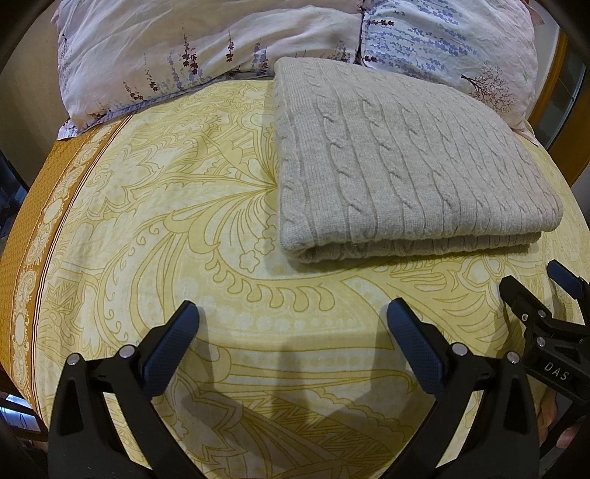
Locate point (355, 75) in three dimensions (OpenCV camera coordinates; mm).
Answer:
(51, -137, 145)

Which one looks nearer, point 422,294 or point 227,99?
point 422,294

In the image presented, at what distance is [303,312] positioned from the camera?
4.28 inches

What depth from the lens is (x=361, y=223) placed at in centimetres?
9.5

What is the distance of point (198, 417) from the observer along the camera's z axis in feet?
0.25

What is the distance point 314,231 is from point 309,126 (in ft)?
0.20

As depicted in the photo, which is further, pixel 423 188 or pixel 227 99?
pixel 227 99

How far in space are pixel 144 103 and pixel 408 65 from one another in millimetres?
395

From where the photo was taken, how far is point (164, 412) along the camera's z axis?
75mm

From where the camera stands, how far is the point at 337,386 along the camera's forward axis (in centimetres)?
8.8

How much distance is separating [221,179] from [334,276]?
10.5cm

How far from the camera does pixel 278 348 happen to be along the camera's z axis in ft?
0.32

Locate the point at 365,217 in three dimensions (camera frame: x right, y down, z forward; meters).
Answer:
(0.031, -0.010, 0.095)

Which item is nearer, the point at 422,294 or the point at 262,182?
the point at 422,294

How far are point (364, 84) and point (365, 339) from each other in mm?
170

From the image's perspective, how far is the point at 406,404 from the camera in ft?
0.26

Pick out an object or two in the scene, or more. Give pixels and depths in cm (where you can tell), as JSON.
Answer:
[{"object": "grey cable-knit sweater", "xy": [402, 162]}, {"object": "yellow patterned bedspread", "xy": [177, 228], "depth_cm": 13.0}]

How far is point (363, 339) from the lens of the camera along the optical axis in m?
0.10
